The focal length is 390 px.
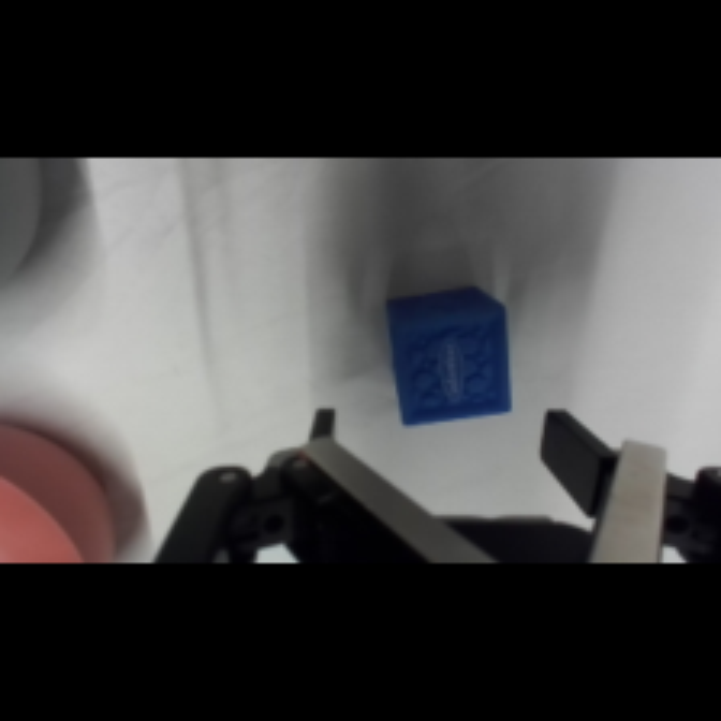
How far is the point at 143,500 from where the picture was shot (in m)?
0.28

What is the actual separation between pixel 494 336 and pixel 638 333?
112mm

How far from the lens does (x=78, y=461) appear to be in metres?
0.26

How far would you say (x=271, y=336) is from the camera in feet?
0.77

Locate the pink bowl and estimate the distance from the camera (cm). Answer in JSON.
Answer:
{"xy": [49, 490], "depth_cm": 21.6}

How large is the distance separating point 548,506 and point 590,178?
8.03 inches

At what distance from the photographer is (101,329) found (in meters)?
0.24

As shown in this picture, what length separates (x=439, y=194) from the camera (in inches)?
8.11

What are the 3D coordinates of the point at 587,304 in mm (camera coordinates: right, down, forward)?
(128, -35, 221)

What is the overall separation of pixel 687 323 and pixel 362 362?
18.7 centimetres

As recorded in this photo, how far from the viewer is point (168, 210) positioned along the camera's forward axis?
21.4 centimetres

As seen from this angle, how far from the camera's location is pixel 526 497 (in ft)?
0.86

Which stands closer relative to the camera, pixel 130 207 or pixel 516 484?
pixel 130 207

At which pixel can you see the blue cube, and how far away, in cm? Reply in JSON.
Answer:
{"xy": [452, 355], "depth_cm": 17.9}

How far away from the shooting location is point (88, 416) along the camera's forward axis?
25.7cm

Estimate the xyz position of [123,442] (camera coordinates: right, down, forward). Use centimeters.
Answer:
(-16.0, 5.2, 26.2)

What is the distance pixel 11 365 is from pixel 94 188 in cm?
12.9

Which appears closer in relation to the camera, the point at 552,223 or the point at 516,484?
the point at 552,223
